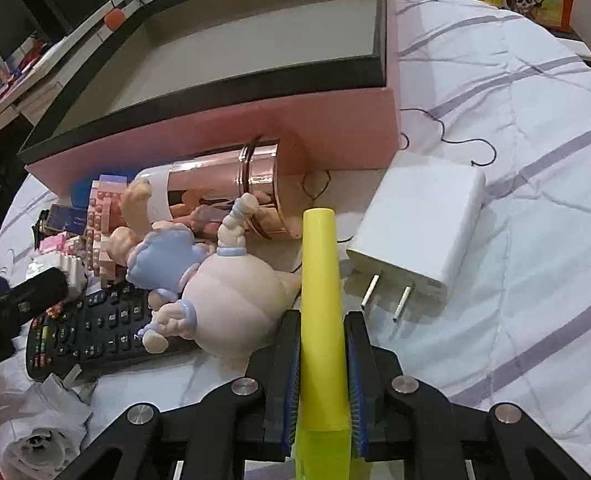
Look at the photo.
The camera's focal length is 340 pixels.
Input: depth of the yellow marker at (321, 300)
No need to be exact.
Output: 110 millimetres.
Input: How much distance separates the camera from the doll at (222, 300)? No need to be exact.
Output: The depth is 108 millimetres.
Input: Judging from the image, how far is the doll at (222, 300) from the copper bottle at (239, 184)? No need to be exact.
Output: Best guess: 44 millimetres.
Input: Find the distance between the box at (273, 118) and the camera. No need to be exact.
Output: 140 millimetres, roughly.
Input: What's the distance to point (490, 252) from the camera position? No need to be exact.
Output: About 116 millimetres from the camera.
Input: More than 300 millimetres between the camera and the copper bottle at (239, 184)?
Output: no
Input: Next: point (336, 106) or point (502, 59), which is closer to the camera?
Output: Point (336, 106) sits closer.
